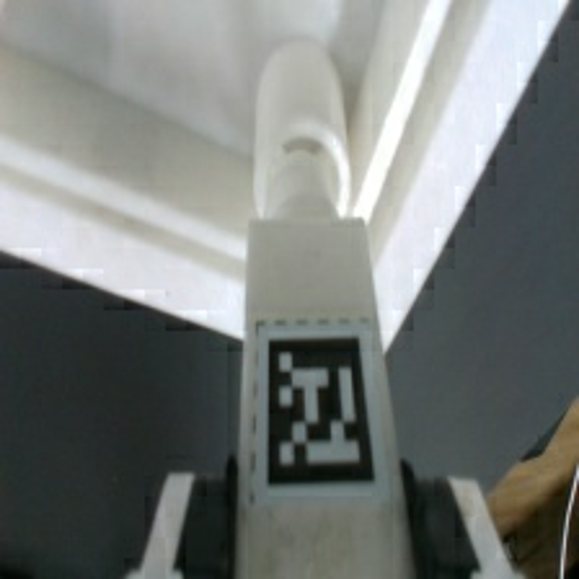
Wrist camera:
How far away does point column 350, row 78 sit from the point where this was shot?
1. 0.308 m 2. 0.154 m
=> 2
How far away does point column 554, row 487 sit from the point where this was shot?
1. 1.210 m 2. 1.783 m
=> 2
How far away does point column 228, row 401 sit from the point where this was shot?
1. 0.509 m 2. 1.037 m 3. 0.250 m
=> 3
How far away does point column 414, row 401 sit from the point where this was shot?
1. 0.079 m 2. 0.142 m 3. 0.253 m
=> 3
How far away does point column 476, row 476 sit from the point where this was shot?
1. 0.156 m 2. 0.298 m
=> 2
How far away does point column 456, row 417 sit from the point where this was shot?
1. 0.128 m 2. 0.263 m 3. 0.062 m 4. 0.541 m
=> 2
